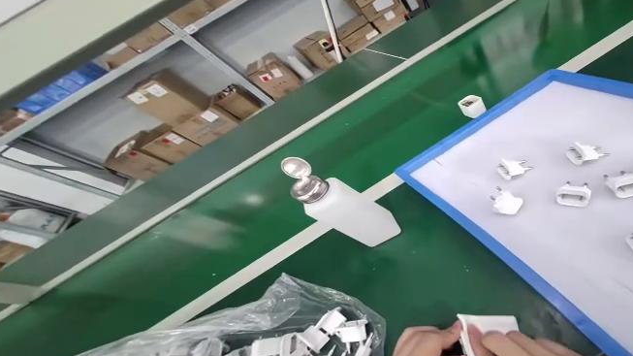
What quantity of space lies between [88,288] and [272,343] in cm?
64.8

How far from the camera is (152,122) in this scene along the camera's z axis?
11.724ft

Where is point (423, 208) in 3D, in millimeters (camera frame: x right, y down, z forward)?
(157, 60, 427)

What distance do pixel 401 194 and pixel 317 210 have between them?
173mm

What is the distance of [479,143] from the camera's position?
426 mm

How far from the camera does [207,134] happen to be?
3.332m

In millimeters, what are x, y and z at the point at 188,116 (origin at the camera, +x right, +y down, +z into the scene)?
(-1119, -770, 3306)

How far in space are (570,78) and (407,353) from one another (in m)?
0.546

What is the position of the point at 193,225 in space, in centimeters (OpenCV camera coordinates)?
(-28.9, 15.8, 90.3)

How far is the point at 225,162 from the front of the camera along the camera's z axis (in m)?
1.439

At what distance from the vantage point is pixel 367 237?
431mm

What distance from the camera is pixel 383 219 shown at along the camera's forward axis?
1.434ft

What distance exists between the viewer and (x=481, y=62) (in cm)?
138.7

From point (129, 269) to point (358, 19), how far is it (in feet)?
10.654

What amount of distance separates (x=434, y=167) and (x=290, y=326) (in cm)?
35.0

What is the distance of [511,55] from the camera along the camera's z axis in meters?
1.319

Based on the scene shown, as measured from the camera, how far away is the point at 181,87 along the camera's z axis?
3.138 metres
